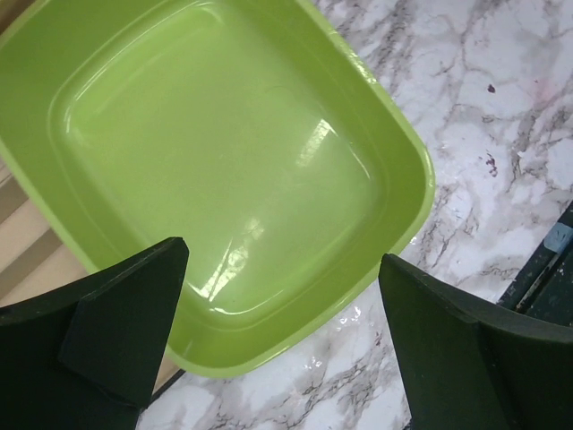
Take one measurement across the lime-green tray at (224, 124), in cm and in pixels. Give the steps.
True span: about 28.1 cm
Edges: (75, 253), (333, 29)
Span in pixels = sqrt((333 - 75)^2 + (253 - 29)^2) = 342 px
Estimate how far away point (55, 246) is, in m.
0.355
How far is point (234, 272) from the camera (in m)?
0.363
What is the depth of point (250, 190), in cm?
36.7
